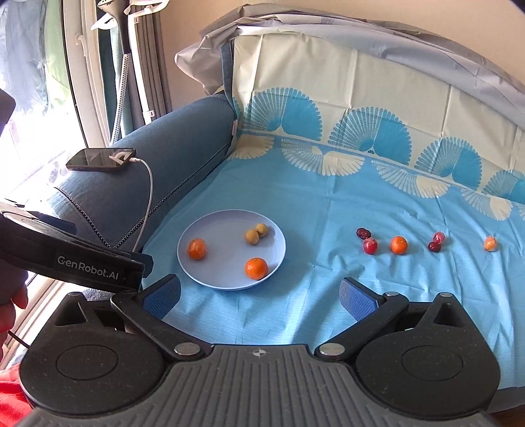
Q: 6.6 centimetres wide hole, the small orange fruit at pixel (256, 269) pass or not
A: yes
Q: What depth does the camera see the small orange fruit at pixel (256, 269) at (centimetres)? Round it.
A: Its depth is about 40 centimetres.
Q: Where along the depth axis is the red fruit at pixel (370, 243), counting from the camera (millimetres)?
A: 449 millimetres.
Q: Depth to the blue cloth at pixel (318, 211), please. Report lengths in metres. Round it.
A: It's roughly 0.56 metres from the lens.
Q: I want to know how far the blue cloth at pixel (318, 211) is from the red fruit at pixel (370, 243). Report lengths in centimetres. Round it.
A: Roughly 15 centimetres in a straight line.
